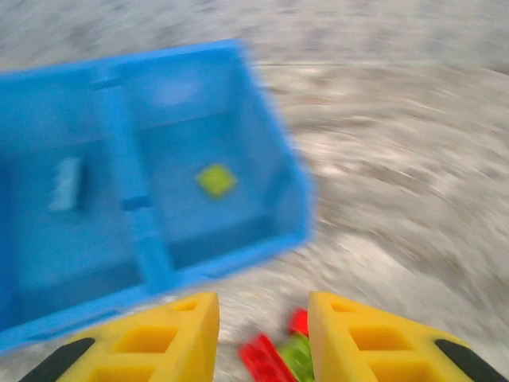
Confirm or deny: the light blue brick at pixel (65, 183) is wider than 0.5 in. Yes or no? yes
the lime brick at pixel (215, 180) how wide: 1.5 in
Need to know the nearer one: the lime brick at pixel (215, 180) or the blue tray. the blue tray
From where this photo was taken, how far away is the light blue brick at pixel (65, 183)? 13.2 in
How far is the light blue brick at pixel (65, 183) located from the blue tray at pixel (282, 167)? 9.2 in
